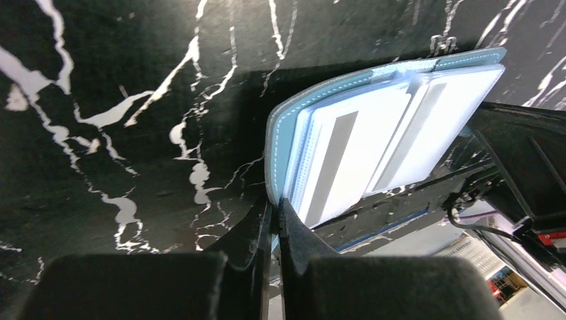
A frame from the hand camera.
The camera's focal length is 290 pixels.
- Given the surface at (183,246) and the surface at (81,93), return the one closer to the camera. Use a full sentence.
- Comparing the surface at (183,246) and the surface at (81,93), the smaller distance from the camera belongs to the surface at (81,93).
- Given the surface at (143,202) and the surface at (315,15), return the one closer to the camera. Use a full sentence.
- Comparing the surface at (143,202) and the surface at (315,15), the smaller distance from the camera belongs to the surface at (315,15).
- Given the surface at (524,54) and the surface at (363,63), return the one closer to the camera. Use a full sentence.
- Comparing the surface at (524,54) and the surface at (363,63), the smaller distance from the camera belongs to the surface at (363,63).
- Checking: how far is the surface at (216,115) from my camera right now? Use a full sentence.
- From the lens, the surface at (216,115) is about 0.109 m away.
